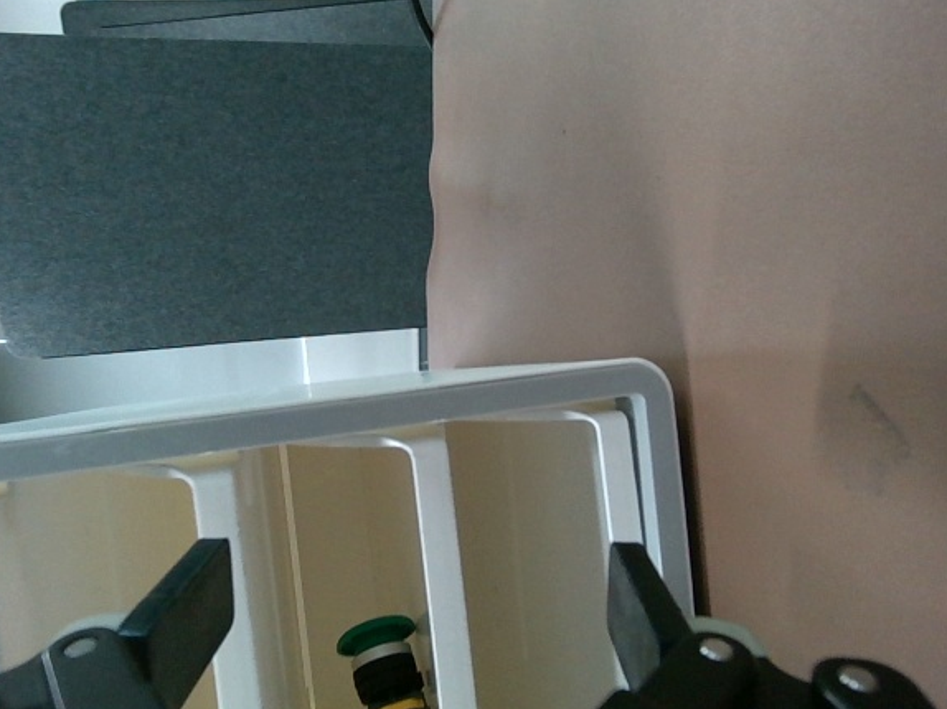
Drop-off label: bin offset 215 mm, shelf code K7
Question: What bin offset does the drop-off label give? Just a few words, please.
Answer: 215 mm

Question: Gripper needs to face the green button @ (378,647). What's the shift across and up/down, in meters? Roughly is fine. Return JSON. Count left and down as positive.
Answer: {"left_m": 0.03, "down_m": 0.10}

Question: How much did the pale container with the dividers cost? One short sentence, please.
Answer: I can't tell its price from a photo.

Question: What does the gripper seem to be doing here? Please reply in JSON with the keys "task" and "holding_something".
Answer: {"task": "hovering over a divided container, perhaps to pick something up or put something down", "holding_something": false}

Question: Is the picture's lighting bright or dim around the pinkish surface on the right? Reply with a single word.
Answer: Dim

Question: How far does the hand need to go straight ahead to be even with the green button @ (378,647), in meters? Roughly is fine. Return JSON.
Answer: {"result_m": 0.13}

